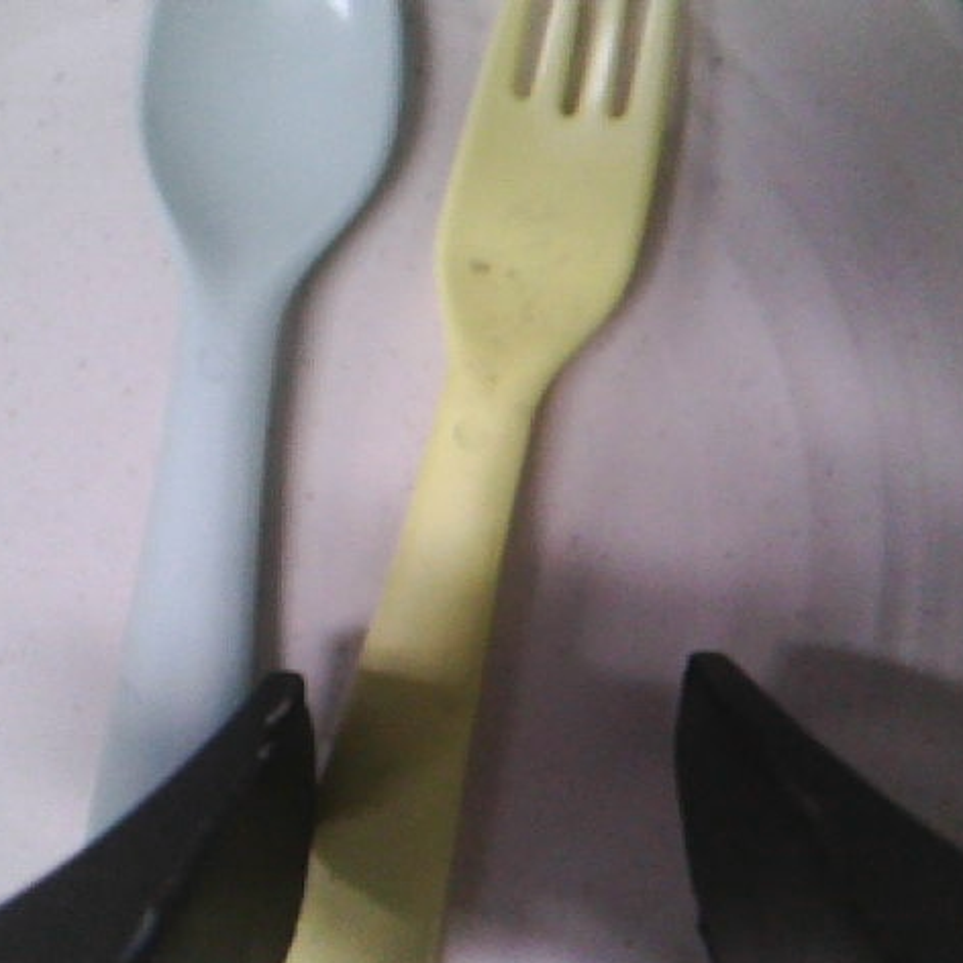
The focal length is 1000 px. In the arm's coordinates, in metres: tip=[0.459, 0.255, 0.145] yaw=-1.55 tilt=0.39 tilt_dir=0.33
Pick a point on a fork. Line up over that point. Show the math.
Fork: pixel (553, 172)
Spot straight below the gripper: (527, 719)
Error right in the picture ~ 0.006 m
Error up in the picture ~ 0.067 m
Picture right, in the arm's axes = (cos(yaw), sin(yaw)) = (cos(-1.55), sin(-1.55)) = (0.021, -1.000)
Picture up, in the arm's axes = (-sin(yaw), cos(yaw)) = (1.000, 0.021)
Move = error right * picture right + error up * picture up = 0.006 * (0.021, -1.000) + 0.067 * (1.000, 0.021) = (0.067, -0.005) m
Goal = tip + move = (0.459, 0.255) + (0.067, -0.005) = (0.526, 0.250) m
Length of the move = sqrt(0.067**2 + (-0.005)**2) = 0.067 m
Lined up before moving (within 0.02 m)? 0.067 >= 0.02, so no
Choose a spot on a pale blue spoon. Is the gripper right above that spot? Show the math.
Pale blue spoon: pixel (274, 96)
Spot straight below the gripper: (527, 719)
Error right in the picture ~ -0.026 m
Error up in the picture ~ 0.077 m
Picture right, in the arm's axes = (cos(yaw), sin(yaw)) = (cos(-1.55), sin(-1.55)) = (0.021, -1.000)
Picture up, in the arm's axes = (-sin(yaw), cos(yaw)) = (1.000, 0.021)
Move = error right * picture right + error up * picture up = -0.026 * (0.021, -1.000) + 0.077 * (1.000, 0.021) = (0.076, 0.028) m
Goal = tip + move = (0.459, 0.255) + (0.076, 0.028) = (0.535, 0.283) m
Length of the move = sqrt(0.076**2 + 0.028**2) = 0.081 m
Lined up (within 0.02 m)? 0.081 >= 0.02, so no
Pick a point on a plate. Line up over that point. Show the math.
Plate: pixel (835, 460)
Spot straight below the gripper: (527, 719)
Error right in the picture ~ 0.039 m
Error up in the picture ~ 0.031 m
Picture right, in the arm's axes = (cos(yaw), sin(yaw)) = (cos(-1.55), sin(-1.55)) = (0.021, -1.000)
Picture up, in the arm's axes = (-sin(yaw), cos(yaw)) = (1.000, 0.021)
Move = error right * picture right + error up * picture up = 0.039 * (0.021, -1.000) + 0.031 * (1.000, 0.021) = (0.032, -0.038) m
Goal = tip + move = (0.459, 0.255) + (0.032, -0.038) = (0.491, 0.217) m
Length of the move = sqrt(0.032**2 + (-0.038)**2) = 0.050 m
Lined up before moving (within 0.02 m)? 0.050 >= 0.02, so no
